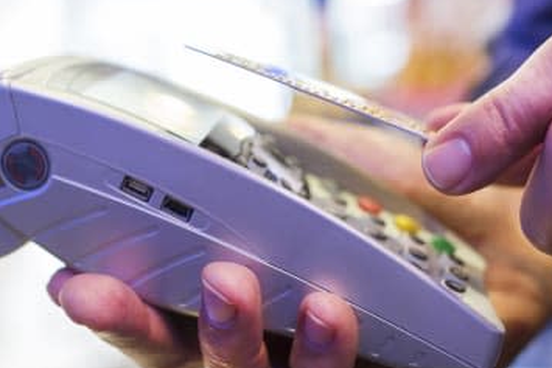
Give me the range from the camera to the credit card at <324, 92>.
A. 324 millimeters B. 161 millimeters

A

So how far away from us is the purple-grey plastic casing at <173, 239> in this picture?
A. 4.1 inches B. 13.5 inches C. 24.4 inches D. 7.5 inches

B

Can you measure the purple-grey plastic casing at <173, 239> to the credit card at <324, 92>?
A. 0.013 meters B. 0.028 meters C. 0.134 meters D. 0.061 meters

D

